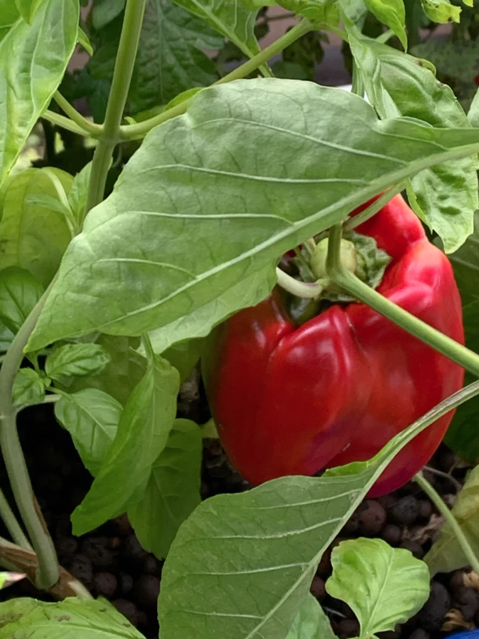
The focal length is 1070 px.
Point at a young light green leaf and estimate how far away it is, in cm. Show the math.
Location: (131, 447)
Opposite edges: (82, 534), (171, 367)
Size in pixels = sqrt((171 - 82)^2 + (534 - 367)^2) = 189 px
Actual size: about 5.2 cm
Distance from the camera = focal length * actual size / size in pixels = 1070 * 5.2 / 189 = 29.4 cm
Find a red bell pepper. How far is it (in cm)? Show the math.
Location: (339, 369)
Opposite edges: (229, 456), (454, 280)
Size in pixels = sqrt((454 - 229)^2 + (456 - 280)^2) = 286 px
Actual size: about 9.3 cm
Distance from the camera = focal length * actual size / size in pixels = 1070 * 9.3 / 286 = 34.8 cm
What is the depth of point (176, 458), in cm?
36.0
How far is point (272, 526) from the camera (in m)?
0.277
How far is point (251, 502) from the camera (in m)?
0.277
